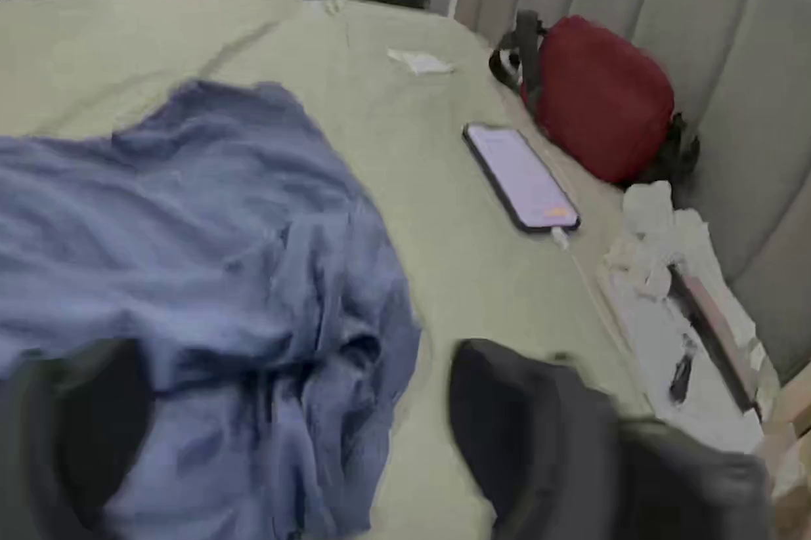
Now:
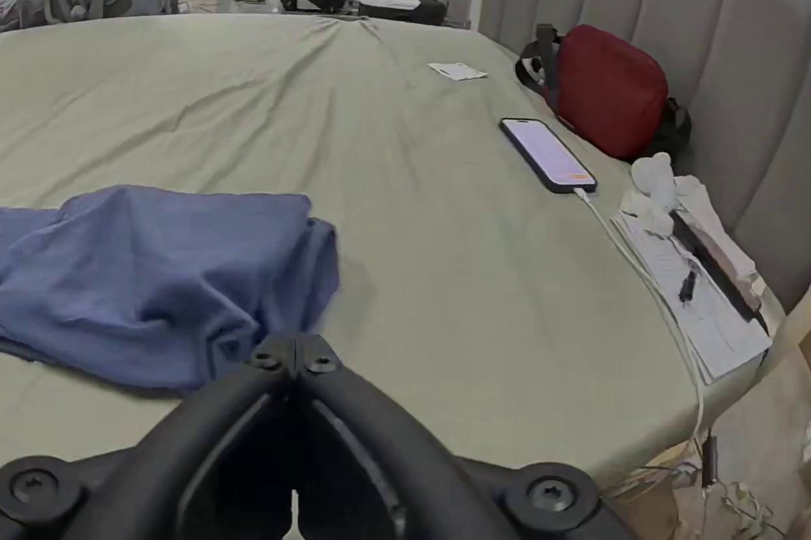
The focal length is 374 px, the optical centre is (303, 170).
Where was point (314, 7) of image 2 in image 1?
out of view
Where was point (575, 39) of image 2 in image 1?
[563, 31]
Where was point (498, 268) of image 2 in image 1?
[428, 358]
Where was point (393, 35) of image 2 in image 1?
[353, 17]
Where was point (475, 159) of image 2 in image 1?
[425, 182]
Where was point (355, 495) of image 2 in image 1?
on the gripper
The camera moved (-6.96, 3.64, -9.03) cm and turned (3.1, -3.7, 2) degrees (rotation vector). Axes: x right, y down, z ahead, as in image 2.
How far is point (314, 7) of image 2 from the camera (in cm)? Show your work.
In image 1: out of view, so can't triangulate
Depth: about 357.6 cm
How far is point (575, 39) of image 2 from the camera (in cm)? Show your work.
In image 1: (563, 31)
Lens distortion: too large to triangulate
Depth: about 48.9 cm
